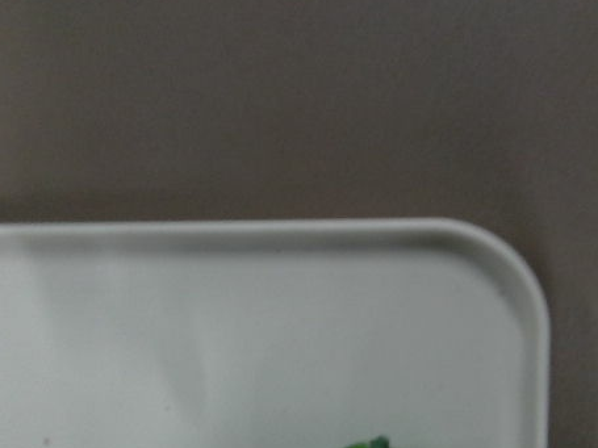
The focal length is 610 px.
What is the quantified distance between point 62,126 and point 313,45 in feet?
0.294

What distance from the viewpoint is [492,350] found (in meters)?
0.187

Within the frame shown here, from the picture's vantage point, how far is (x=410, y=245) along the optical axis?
0.618 feet

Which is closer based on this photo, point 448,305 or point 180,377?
point 448,305

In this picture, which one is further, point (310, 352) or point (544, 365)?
point (310, 352)

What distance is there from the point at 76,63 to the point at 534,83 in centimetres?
14.8

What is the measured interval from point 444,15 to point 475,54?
15mm

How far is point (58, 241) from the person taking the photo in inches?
8.34

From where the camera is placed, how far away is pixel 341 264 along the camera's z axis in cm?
19.5

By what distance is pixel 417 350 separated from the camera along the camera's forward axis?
0.192m

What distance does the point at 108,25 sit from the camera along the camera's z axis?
0.208 metres

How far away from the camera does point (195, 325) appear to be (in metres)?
0.207

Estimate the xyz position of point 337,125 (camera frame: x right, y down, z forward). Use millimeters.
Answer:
(12, -31, 194)

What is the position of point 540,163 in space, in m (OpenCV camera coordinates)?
(0.074, -0.019, 0.181)

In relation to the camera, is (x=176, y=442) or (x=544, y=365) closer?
(x=544, y=365)

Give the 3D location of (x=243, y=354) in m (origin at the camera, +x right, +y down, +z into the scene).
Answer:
(-0.018, 0.044, 0.204)

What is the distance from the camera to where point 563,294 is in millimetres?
182

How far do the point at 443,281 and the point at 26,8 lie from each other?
0.165 meters

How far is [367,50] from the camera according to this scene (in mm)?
190

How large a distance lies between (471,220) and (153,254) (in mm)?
105

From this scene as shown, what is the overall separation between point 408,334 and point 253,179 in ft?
0.233
